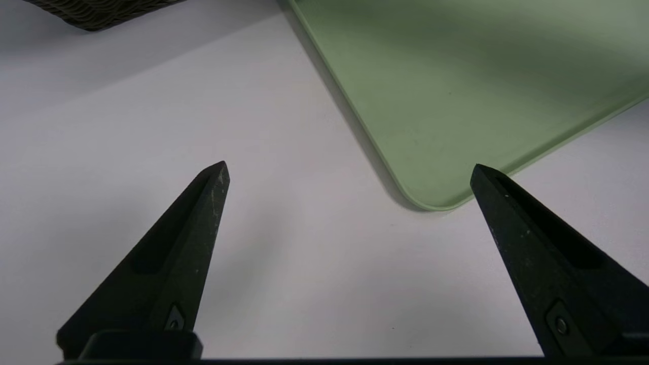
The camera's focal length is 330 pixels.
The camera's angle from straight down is 14°.
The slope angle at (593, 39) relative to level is 1°.
